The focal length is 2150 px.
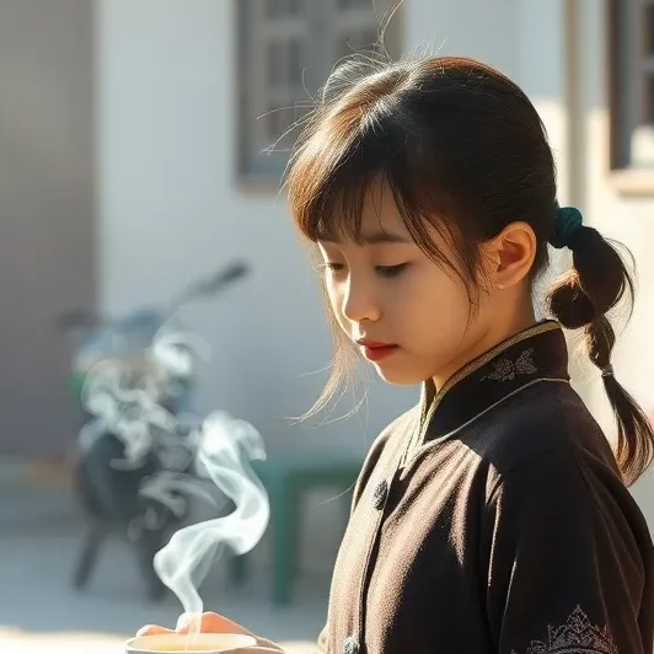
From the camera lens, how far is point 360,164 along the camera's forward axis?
1.84 metres

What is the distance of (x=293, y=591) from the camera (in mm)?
7537

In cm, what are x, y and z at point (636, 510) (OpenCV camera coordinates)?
(25, 15, 178)

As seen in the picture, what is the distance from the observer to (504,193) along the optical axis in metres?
1.89

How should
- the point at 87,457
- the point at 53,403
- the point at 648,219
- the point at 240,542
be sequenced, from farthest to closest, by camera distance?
the point at 53,403
the point at 87,457
the point at 648,219
the point at 240,542

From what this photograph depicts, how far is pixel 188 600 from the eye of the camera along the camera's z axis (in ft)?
6.42

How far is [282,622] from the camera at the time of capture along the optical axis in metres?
6.84

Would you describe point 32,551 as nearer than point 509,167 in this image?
No

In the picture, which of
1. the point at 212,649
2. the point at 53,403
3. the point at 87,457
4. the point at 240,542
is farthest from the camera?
the point at 53,403

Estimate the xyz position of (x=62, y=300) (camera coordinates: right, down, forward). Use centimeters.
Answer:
(-120, -12, 970)

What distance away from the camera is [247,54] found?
8.52 meters

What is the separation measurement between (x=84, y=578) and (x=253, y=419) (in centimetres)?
120

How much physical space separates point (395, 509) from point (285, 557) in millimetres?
5258

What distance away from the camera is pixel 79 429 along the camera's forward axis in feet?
27.4

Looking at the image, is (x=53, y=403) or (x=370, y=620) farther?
(x=53, y=403)

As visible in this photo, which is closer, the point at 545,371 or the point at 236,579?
the point at 545,371

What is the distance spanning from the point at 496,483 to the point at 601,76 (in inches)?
185

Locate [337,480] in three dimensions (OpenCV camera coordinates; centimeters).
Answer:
(4, 52, 728)

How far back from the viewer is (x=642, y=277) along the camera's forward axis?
6.23 metres

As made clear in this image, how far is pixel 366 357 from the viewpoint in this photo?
1904 millimetres

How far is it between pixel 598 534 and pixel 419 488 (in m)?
0.24

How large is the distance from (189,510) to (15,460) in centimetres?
211

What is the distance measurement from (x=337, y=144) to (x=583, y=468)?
1.17 feet
